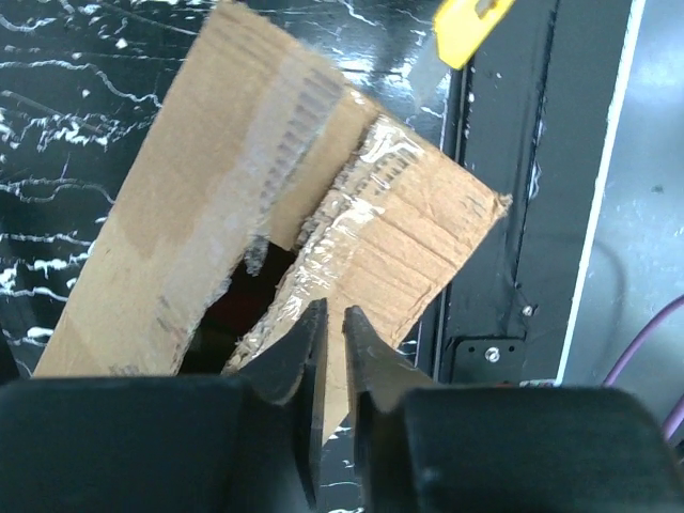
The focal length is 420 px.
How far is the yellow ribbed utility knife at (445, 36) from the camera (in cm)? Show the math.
Physical size: about 1.8 cm
Endpoints: (432, 26), (470, 56)
Apparent size = sqrt((470 - 432)^2 + (56 - 26)^2) = 48 px
Distance = focal length * physical size / apparent size = 420 * 1.8 / 48 = 15.8 cm
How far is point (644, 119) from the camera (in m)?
0.347
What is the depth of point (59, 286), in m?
0.379
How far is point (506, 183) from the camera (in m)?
0.361
